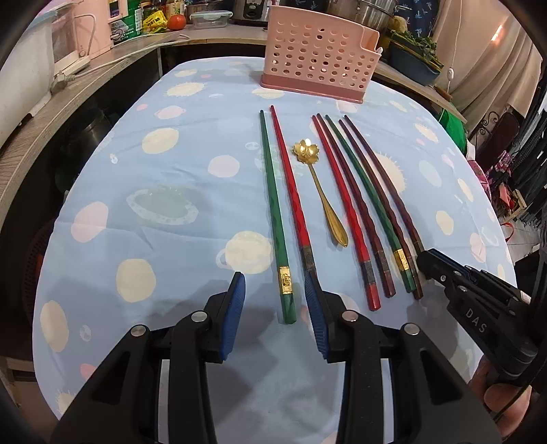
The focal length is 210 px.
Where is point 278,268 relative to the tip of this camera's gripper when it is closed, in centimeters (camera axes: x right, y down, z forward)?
(0.3, -0.2, 1.4)

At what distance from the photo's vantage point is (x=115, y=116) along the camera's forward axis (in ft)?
1.252

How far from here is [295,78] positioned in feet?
0.900

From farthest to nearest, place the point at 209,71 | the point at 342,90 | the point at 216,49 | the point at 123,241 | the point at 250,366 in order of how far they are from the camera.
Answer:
the point at 216,49
the point at 209,71
the point at 342,90
the point at 123,241
the point at 250,366

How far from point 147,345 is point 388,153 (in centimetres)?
29.8

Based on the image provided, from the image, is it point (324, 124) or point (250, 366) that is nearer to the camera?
point (250, 366)

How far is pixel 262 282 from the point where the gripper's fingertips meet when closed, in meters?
0.014

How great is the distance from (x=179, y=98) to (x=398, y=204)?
32.1cm

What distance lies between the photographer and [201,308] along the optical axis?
0.124 m

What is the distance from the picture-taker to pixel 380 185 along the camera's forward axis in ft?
0.654

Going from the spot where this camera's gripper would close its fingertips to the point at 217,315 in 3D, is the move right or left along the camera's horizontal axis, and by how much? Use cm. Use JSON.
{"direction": "left", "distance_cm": 2.4}

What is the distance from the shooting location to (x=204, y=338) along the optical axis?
0.068m

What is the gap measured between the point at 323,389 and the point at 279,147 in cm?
21.7

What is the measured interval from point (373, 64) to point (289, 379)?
0.411 m

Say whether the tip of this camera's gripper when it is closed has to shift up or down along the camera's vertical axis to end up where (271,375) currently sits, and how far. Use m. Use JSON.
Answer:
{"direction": "down", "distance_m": 0.064}

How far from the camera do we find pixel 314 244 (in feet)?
0.522

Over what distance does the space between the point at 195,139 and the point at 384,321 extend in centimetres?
24.6

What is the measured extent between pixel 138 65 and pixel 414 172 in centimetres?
63.6

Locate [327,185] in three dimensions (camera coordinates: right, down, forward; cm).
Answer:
(5.0, -3.3, 19.2)

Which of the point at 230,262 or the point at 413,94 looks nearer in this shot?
the point at 230,262

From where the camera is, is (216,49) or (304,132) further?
(216,49)

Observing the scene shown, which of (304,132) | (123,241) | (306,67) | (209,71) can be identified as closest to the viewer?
(123,241)

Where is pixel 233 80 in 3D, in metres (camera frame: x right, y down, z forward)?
(-0.070, -0.240, 0.294)

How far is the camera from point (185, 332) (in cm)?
6.6

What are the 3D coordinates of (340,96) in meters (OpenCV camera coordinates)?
(0.112, -0.212, 0.298)

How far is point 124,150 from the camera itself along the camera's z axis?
18.4 cm

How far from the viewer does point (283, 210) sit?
0.562ft
